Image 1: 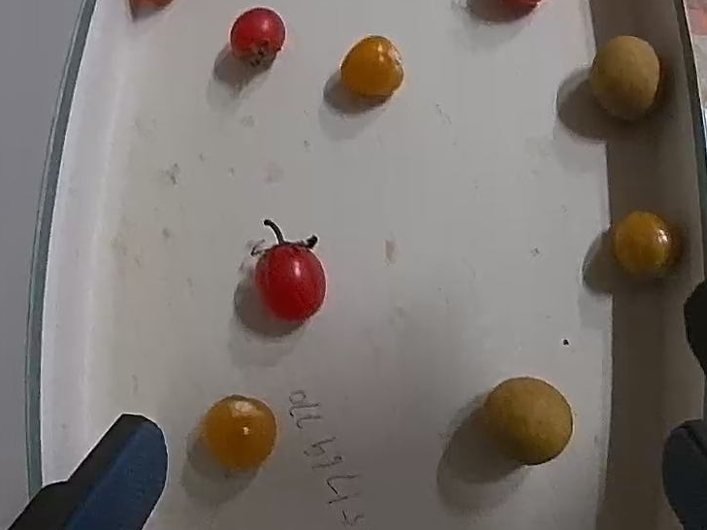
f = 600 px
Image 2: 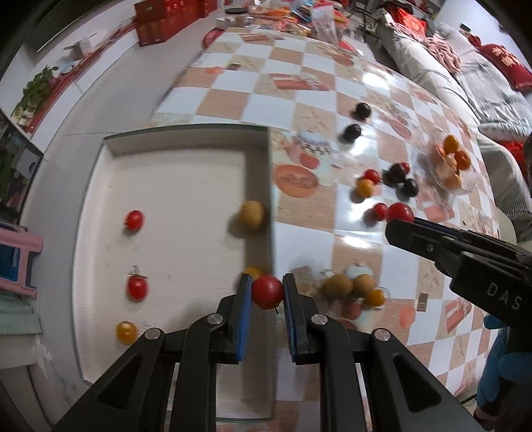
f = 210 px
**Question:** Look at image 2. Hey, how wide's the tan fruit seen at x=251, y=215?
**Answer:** 2.3 cm.

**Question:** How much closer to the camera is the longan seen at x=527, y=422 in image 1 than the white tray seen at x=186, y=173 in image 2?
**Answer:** 4.7 cm.

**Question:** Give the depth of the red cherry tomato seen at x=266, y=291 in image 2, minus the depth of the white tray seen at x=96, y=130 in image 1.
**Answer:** -8.9 cm.

